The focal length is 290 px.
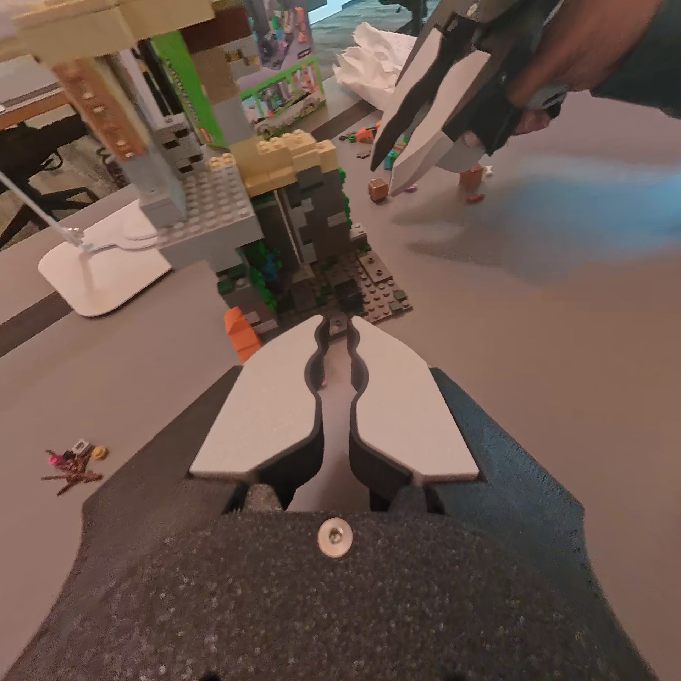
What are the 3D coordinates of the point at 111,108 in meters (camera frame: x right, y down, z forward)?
(-0.092, -0.093, 0.115)

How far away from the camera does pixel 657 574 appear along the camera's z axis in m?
0.119

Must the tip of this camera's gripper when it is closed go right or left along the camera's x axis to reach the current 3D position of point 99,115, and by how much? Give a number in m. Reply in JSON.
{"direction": "left", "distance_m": 0.095}

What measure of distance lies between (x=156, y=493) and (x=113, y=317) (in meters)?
0.263

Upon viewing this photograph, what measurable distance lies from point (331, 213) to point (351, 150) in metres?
0.209

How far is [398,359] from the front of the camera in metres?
0.099

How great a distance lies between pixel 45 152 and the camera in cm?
124.1

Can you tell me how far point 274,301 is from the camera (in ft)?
0.624

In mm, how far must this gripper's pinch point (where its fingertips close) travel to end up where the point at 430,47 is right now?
214

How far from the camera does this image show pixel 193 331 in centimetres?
23.4

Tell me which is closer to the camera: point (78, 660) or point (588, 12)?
point (78, 660)

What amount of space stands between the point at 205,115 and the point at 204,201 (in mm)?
358

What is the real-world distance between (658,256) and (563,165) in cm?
13.9

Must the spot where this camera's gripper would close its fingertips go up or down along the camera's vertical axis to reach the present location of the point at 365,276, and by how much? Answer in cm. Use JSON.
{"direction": "up", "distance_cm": 4.3}

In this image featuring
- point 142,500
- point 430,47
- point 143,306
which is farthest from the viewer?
point 143,306

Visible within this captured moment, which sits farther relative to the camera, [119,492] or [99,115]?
[99,115]

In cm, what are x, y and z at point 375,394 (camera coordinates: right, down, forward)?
(1.0, 1.6, 8.4)

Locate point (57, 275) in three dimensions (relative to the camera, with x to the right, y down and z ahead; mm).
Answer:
(-294, -67, 298)

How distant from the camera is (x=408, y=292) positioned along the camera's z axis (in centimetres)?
22.4

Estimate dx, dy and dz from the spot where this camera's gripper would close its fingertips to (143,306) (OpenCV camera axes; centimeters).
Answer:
(-17.8, -2.2, 11.6)

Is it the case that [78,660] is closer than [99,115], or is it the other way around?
[78,660]

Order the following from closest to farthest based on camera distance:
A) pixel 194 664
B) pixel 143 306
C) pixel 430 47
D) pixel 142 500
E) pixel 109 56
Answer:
pixel 194 664 < pixel 142 500 < pixel 109 56 < pixel 430 47 < pixel 143 306

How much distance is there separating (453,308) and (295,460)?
0.584ft

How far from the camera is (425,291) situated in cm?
22.2

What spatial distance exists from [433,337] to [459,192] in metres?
0.179

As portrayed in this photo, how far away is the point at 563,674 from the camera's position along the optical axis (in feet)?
0.120

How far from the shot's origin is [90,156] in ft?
8.182
